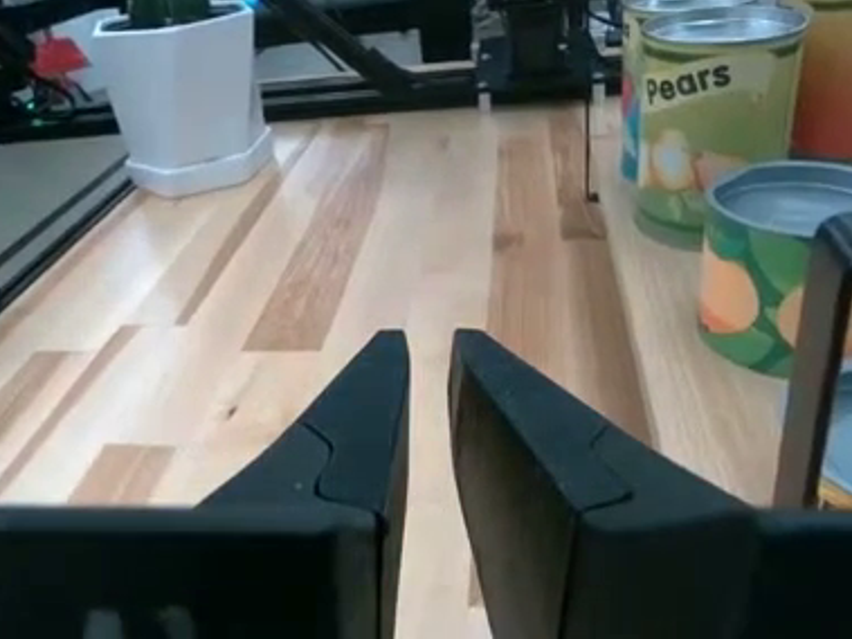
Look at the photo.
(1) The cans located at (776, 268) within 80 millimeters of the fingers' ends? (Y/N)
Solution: N
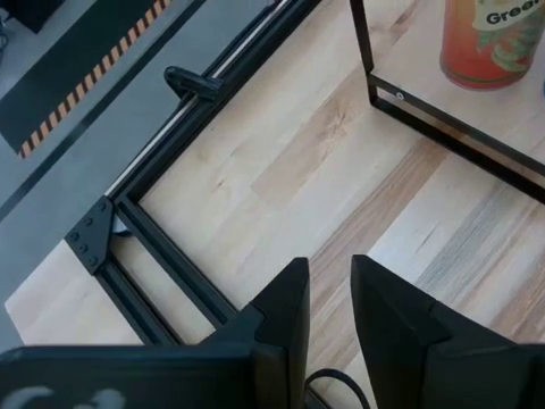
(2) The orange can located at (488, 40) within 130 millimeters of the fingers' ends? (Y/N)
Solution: N
